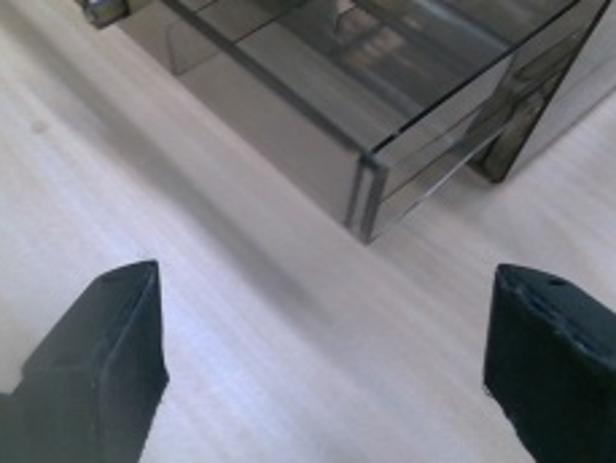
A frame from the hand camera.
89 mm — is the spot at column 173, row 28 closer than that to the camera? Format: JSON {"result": false}
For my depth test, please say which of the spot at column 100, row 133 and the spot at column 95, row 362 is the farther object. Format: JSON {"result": "spot at column 100, row 133"}
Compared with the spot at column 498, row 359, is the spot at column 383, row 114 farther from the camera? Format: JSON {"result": true}
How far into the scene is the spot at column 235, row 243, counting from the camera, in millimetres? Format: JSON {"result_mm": 181}
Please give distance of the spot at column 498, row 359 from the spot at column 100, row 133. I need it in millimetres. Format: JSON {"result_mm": 157}
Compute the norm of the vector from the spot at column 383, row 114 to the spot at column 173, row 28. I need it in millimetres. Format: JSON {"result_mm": 90}
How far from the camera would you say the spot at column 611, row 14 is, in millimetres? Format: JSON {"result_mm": 162}
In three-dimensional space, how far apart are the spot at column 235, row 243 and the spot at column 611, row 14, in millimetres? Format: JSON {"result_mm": 120}
